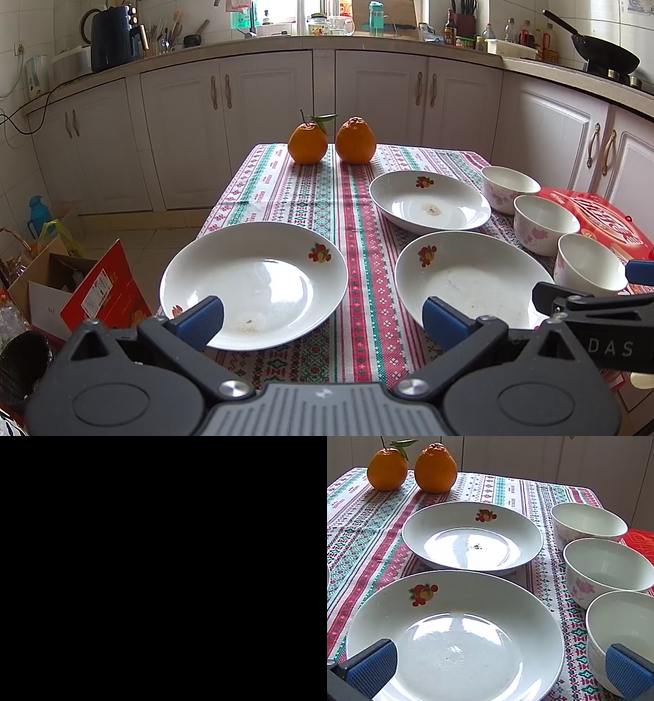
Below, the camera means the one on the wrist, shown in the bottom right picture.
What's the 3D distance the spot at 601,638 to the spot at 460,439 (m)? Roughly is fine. 1.08m
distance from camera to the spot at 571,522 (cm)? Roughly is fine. 48cm
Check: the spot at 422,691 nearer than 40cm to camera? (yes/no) Yes
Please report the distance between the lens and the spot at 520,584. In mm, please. 388mm
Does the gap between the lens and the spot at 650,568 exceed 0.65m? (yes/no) No
